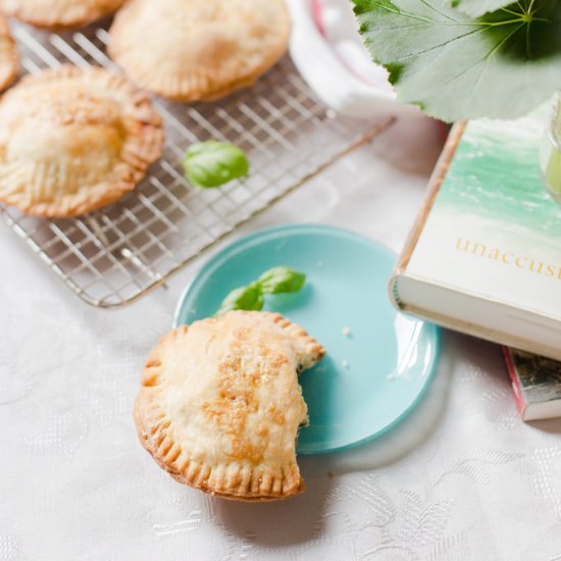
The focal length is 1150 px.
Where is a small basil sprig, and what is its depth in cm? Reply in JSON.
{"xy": [261, 289], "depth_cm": 73.6}
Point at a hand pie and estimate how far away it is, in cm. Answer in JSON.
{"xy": [228, 405], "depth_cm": 65.9}
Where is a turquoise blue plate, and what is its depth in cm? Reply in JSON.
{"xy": [338, 320], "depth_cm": 74.5}
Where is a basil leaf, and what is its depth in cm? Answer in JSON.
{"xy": [214, 163], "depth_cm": 76.5}
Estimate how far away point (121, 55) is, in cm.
83.6
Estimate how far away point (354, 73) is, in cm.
82.2
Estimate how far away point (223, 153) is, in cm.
76.7
